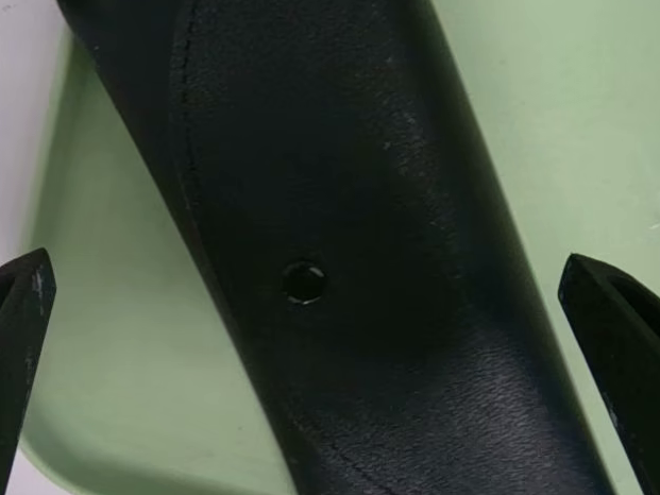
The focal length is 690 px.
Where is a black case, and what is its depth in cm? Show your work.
Location: (250, 17)
Endpoints: (220, 309), (496, 182)
Span in pixels = √((496 − 220)² + (309 − 182)²) = 304 px
Actual span ≈ 6.4 cm
Distance from the camera = focal length × actual span ÷ span in pixels = 690 × 6.4 ÷ 304 = 14.5 cm
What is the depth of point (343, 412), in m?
0.150
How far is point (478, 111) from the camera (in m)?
0.174
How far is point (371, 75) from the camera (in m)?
0.134
